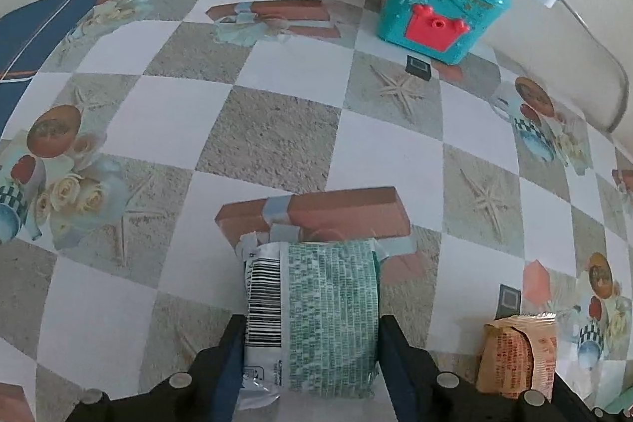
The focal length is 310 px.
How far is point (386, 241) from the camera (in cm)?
14.9
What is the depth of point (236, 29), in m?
0.174
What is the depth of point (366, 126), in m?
0.165
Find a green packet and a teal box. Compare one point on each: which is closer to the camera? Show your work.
Green packet: at (313, 296), depth ≈ 11.2 cm
Teal box: at (443, 1), depth ≈ 13.5 cm
Depths: 11.2 < 13.5
Answer: green packet
